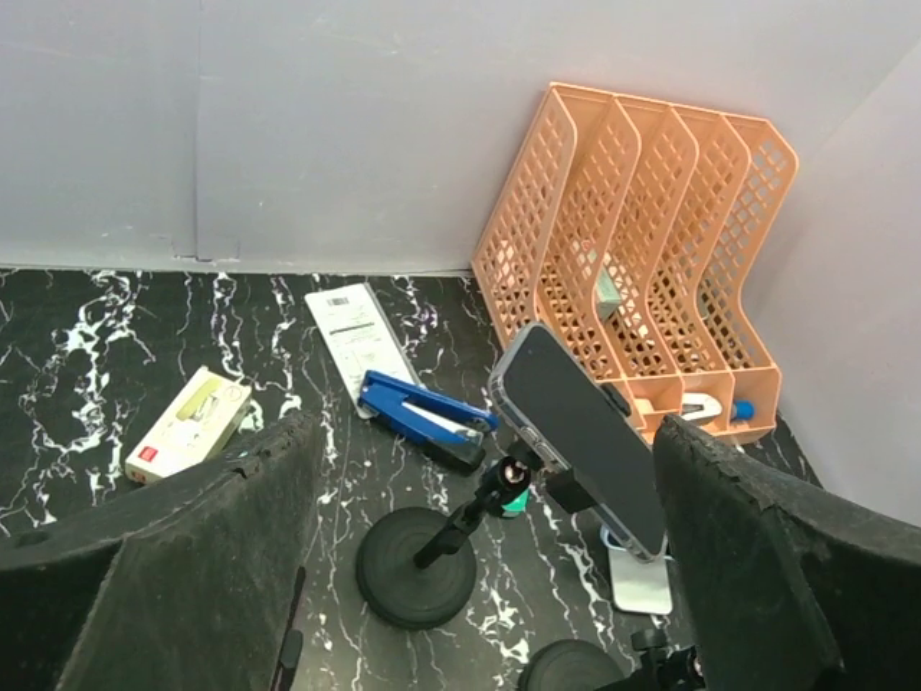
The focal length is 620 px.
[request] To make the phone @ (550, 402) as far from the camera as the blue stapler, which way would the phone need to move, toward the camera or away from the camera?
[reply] away from the camera
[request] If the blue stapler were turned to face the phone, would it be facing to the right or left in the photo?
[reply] right
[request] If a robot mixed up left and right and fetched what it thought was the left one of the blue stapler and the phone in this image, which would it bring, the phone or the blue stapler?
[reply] the phone
